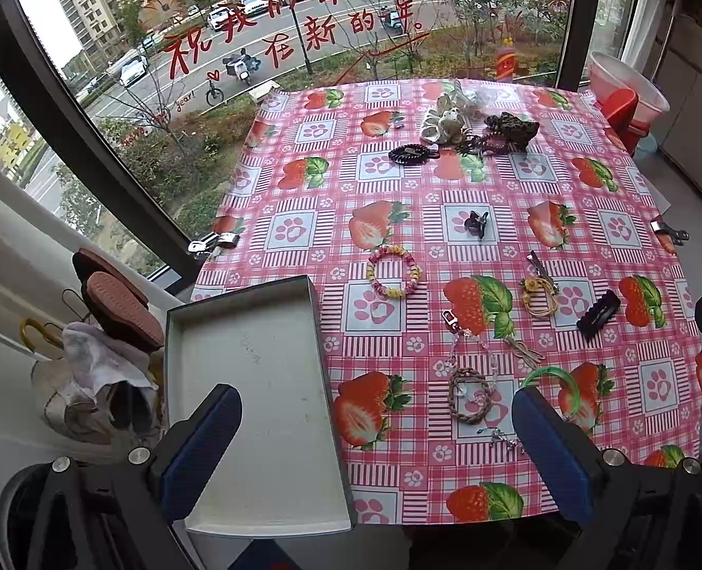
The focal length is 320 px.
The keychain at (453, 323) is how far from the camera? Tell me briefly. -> Roughly 369 millimetres.
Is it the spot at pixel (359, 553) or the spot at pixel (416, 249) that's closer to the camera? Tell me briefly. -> Should be the spot at pixel (416, 249).
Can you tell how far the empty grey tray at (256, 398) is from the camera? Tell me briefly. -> The empty grey tray at (256, 398) sits about 366 millimetres away.
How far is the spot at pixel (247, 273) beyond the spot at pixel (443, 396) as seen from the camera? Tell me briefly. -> Depth difference is 126 millimetres.
